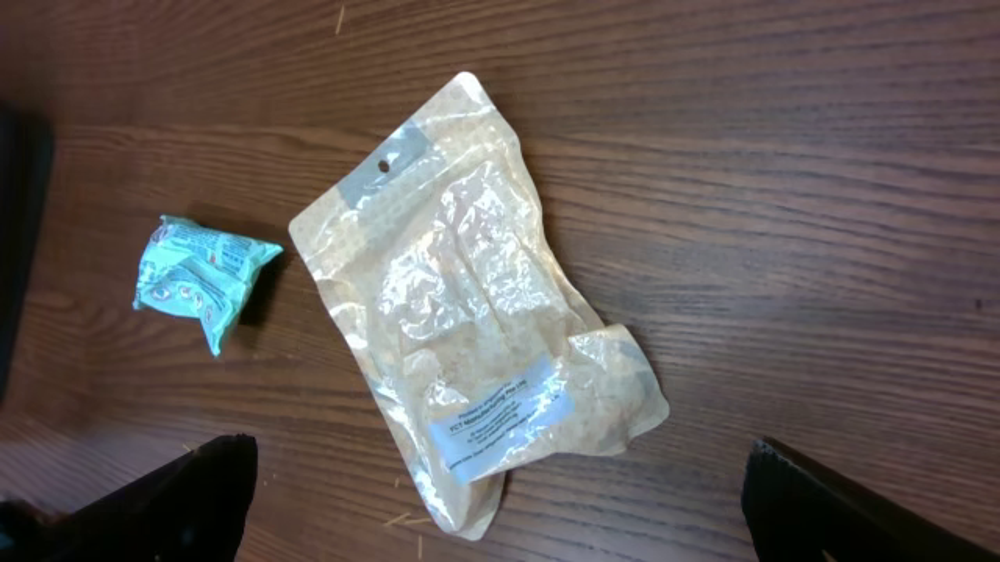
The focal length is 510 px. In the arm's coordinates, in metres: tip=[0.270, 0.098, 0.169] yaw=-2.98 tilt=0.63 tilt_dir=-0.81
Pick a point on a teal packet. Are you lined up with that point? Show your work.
Teal packet: at (203, 263)
Going straight down, the gripper lands at: (620, 377)
Gap right in the picture ≈ -0.289 m
Gap up in the picture ≈ 0.064 m
Picture right, in the arm's axes = (cos(yaw), sin(yaw)) = (cos(-2.98), sin(-2.98)) = (-0.987, -0.161)
Picture up, in the arm's axes = (-sin(yaw), cos(yaw)) = (0.161, -0.987)
Move = gap right · picture right + gap up · picture up = -0.289 · (-0.987, -0.161) + 0.064 · (0.161, -0.987) = (0.296, -0.017) m
Goal = tip + move = (0.270, 0.098) + (0.296, -0.017) = (0.566, 0.081) m
Length of the move = √(0.296² + (-0.017)²) = 0.296 m
Lined up (within 0.02 m)? 0.296 ≥ 0.02, so no
